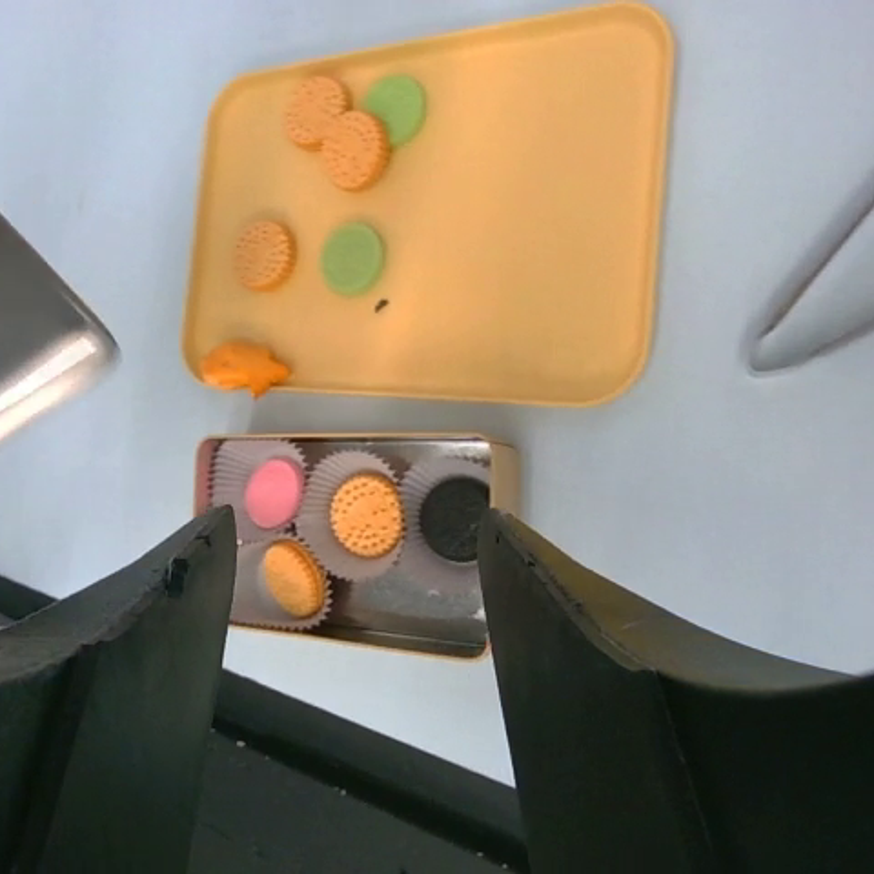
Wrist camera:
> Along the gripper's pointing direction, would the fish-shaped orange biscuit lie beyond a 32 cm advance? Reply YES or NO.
NO.
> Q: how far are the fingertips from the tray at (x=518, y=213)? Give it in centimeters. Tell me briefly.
Around 30.8 cm, I'd say.
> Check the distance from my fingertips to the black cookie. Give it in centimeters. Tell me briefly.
About 25.0 cm straight-line.
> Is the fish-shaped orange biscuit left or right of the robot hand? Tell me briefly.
left
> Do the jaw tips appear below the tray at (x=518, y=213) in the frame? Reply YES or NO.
YES.
